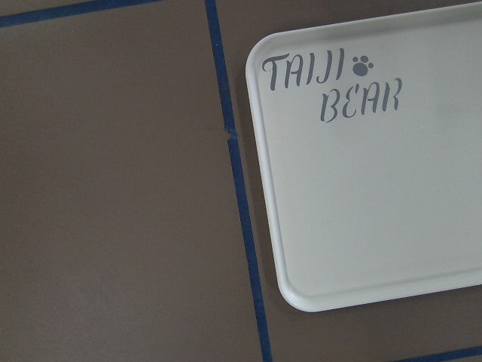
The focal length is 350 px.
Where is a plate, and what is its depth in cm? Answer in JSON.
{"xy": [361, 212], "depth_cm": 34.4}
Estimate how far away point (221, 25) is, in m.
0.33
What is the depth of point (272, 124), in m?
0.33
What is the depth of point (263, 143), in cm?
33.4
